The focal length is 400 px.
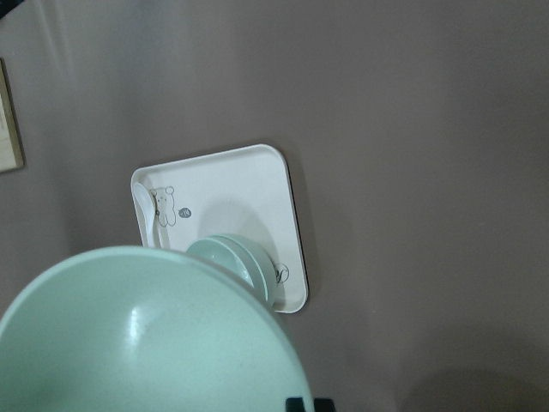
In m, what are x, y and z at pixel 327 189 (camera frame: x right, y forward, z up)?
(0.060, 0.461, 0.018)

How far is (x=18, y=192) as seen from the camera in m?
0.93

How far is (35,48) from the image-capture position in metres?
0.77

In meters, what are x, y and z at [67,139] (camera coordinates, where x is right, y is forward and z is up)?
(-0.401, 0.763, 0.126)

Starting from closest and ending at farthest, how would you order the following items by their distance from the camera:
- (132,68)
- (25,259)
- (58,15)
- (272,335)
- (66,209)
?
1. (272,335)
2. (132,68)
3. (58,15)
4. (66,209)
5. (25,259)

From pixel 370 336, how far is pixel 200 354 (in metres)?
0.31

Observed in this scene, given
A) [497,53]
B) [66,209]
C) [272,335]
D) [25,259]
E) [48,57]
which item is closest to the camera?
[272,335]

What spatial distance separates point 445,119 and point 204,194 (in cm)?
33.9

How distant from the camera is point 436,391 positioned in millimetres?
430

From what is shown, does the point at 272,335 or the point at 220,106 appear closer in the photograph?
the point at 272,335

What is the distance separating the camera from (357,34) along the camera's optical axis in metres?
0.41

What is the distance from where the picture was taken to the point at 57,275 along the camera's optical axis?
0.605ft

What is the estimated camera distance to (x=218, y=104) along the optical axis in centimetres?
53.1

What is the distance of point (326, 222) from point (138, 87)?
1.214 ft

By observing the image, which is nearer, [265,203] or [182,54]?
[265,203]

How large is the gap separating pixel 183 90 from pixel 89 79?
0.23 m

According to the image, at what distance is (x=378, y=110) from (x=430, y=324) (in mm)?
232

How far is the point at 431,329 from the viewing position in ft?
1.38

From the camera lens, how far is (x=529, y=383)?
0.38m

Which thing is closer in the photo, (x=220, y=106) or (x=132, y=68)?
(x=220, y=106)

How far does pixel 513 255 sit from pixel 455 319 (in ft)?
0.29

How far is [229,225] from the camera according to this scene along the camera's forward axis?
560 mm

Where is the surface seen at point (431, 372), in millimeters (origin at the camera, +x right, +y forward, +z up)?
(169, 429, -181)
